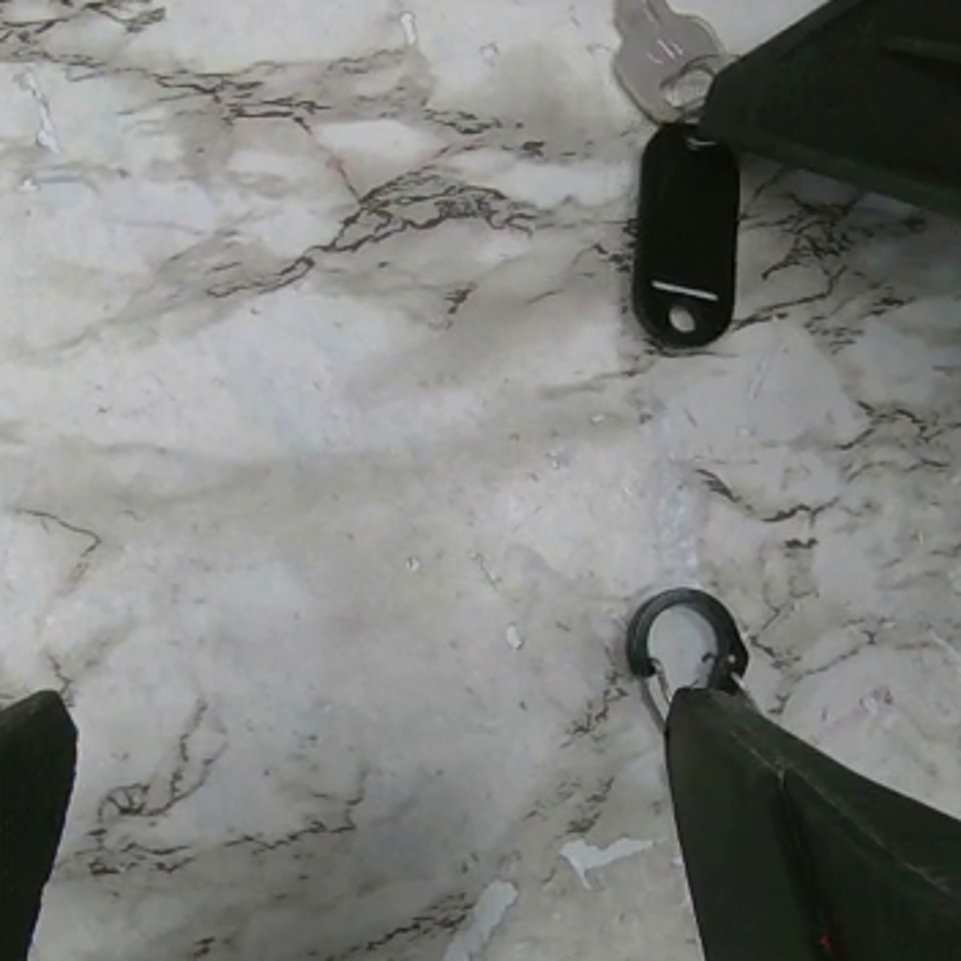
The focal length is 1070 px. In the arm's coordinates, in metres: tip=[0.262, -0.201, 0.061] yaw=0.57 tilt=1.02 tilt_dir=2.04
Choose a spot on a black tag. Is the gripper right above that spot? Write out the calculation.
Black tag: pixel (689, 200)
Spot straight below the gripper: (335, 719)
Offset right in the image: about 0.071 m
Offset up in the image: about 0.104 m
Image right, in the arm's axes = (cos(yaw), sin(yaw)) = (cos(0.57), sin(0.57)) = (0.842, 0.540)
Image up, in the arm's axes = (-sin(yaw), cos(yaw)) = (-0.540, 0.842)
Move = offset right * image right + offset up * image up = 0.071 * (0.842, 0.540) + 0.104 * (-0.540, 0.842) = (0.004, 0.126) m
Target = tip + move = (0.262, -0.201) + (0.004, 0.126) = (0.266, -0.075) m
Length of the move = sqrt(0.004^2 + 0.126^2) = 0.126 m
Lined up (within 0.02 m)? 0.126 >= 0.02, so no
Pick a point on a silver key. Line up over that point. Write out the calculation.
Silver key: pixel (664, 42)
Spot straight below the gripper: (335, 719)
Offset right in the image: about 0.067 m
Offset up in the image: about 0.141 m
Image right, in the arm's axes = (cos(yaw), sin(yaw)) = (cos(0.57), sin(0.57)) = (0.842, 0.540)
Image up, in the arm's axes = (-sin(yaw), cos(yaw)) = (-0.540, 0.842)
Move = offset right * image right + offset up * image up = 0.067 * (0.842, 0.540) + 0.141 * (-0.540, 0.842) = (-0.020, 0.155) m
Target = tip + move = (0.262, -0.201) + (-0.020, 0.155) = (0.242, -0.046) m
Length of the move = sqrt((-0.020)^2 + 0.155^2) = 0.156 m
Lined up already (within 0.02 m)? 0.156 >= 0.02, so no
